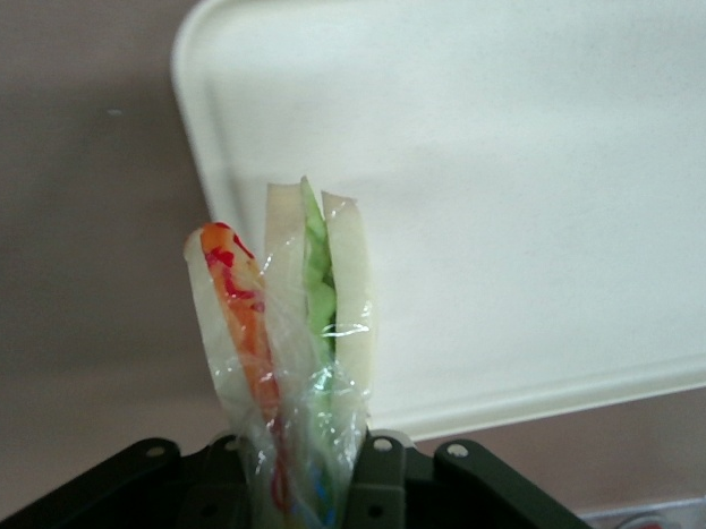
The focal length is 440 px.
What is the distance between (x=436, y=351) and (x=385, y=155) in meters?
0.128

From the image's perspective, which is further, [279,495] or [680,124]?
[680,124]

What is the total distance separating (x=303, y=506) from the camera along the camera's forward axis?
0.096 metres

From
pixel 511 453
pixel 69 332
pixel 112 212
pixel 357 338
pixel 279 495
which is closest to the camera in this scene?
pixel 279 495

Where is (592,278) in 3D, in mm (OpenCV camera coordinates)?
(146, 8, 266)

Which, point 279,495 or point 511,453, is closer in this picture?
point 279,495

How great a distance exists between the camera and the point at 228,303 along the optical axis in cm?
11.5

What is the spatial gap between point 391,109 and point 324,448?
16.0 centimetres

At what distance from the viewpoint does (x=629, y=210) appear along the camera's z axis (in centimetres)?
24.8

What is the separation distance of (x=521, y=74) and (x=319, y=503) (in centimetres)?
20.3

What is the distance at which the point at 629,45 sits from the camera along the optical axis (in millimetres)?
209

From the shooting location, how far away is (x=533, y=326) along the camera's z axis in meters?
0.277

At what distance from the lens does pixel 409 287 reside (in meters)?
0.252

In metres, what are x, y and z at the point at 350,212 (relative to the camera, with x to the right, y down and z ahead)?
(-0.001, -0.017, 0.140)

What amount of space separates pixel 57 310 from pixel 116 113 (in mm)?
115

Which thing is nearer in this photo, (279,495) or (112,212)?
(279,495)

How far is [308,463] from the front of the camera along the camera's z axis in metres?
0.099

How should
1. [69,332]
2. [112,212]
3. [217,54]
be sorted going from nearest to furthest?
[217,54] → [112,212] → [69,332]

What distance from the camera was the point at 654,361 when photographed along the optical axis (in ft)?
0.996

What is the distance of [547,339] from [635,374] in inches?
3.22

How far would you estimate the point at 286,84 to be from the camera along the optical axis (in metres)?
0.198

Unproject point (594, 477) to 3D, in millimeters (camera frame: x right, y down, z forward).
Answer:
(198, 175, 356)
